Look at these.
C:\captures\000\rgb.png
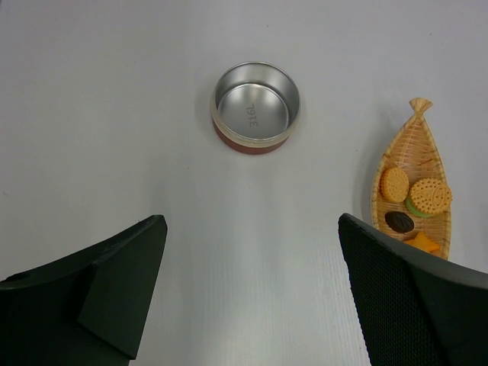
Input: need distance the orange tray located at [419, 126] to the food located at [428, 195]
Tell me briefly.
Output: That's roughly 93 millimetres.
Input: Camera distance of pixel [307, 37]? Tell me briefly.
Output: Its depth is about 463 millimetres.
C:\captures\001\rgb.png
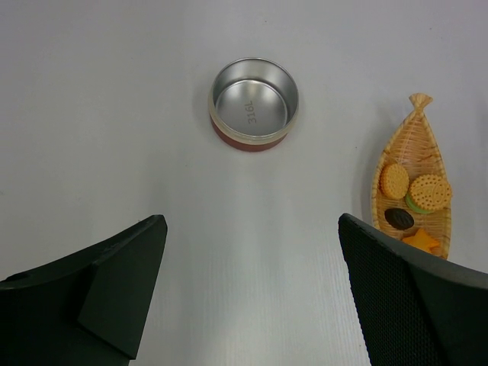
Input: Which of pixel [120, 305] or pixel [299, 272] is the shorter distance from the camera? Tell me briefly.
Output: It's pixel [120, 305].
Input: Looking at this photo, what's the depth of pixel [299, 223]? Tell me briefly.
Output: That's 384 millimetres.
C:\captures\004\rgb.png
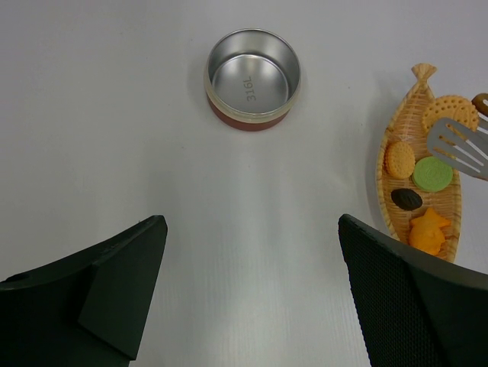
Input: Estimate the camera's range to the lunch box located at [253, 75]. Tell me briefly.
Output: Estimated at 383 millimetres.
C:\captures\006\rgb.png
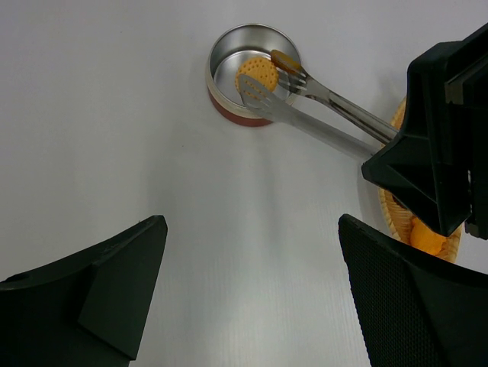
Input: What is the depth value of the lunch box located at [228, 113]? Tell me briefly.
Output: Roughly 355 millimetres from the viewpoint.
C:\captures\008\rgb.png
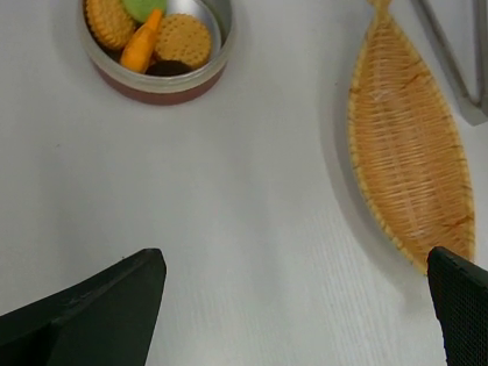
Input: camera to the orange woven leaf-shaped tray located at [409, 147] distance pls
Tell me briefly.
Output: Roughly 404 millimetres from the viewpoint.
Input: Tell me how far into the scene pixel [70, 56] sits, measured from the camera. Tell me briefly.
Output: 378 millimetres, roughly.
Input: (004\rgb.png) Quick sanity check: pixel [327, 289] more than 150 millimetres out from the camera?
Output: Yes
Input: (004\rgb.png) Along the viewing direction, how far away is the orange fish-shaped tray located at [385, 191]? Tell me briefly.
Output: The depth is 366 millimetres.
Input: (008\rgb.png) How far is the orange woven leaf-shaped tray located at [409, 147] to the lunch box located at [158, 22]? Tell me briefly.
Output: Around 237 millimetres, point to point.
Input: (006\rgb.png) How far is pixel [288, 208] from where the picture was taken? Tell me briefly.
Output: 365 millimetres or so.
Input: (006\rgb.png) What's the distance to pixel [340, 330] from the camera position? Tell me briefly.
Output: Its depth is about 344 millimetres.
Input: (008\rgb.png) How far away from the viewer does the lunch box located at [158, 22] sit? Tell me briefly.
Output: Roughly 356 millimetres from the viewpoint.
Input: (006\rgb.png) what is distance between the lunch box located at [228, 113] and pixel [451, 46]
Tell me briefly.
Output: That's roughly 262 millimetres.
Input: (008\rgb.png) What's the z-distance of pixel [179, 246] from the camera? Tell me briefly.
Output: Around 362 millimetres.
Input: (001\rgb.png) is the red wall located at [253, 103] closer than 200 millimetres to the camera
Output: No
